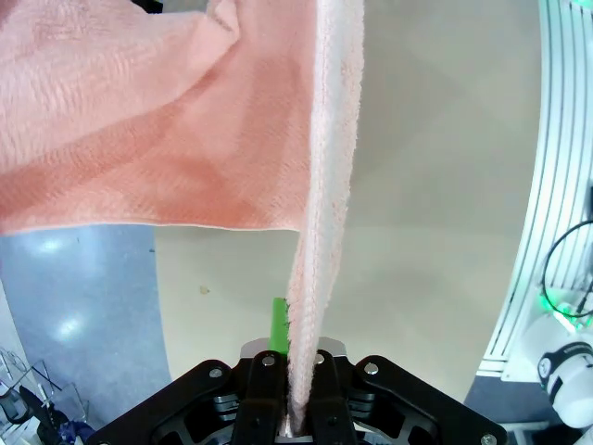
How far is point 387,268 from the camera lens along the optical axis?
1.581ft

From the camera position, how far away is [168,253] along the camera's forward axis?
57.1 cm

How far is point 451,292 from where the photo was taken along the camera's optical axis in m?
0.47

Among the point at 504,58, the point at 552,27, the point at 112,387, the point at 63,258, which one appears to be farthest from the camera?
the point at 112,387

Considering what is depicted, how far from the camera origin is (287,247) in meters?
0.51

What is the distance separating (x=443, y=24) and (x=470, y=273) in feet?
1.19

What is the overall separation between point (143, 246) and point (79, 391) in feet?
6.14

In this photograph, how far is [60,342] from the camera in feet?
7.13

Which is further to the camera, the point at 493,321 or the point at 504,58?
the point at 493,321

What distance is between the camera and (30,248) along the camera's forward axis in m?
1.99

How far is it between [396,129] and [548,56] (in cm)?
38.9

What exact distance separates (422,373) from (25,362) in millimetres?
3792

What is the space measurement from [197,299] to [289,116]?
361 mm

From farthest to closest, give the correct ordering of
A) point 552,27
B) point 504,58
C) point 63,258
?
point 63,258 > point 552,27 > point 504,58

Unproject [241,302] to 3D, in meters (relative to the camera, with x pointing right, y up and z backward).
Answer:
(-0.092, -0.127, -0.558)

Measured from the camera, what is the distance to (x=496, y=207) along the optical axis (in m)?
0.42

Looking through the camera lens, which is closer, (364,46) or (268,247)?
(364,46)

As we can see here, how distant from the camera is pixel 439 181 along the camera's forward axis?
432mm

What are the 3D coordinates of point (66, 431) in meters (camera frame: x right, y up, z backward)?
(-1.991, -1.765, -2.034)

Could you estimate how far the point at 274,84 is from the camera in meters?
0.41

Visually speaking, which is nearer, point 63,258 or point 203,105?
point 203,105

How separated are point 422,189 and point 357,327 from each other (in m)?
0.24

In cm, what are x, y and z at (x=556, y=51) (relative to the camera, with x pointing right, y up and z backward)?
(49.5, 33.5, -43.2)
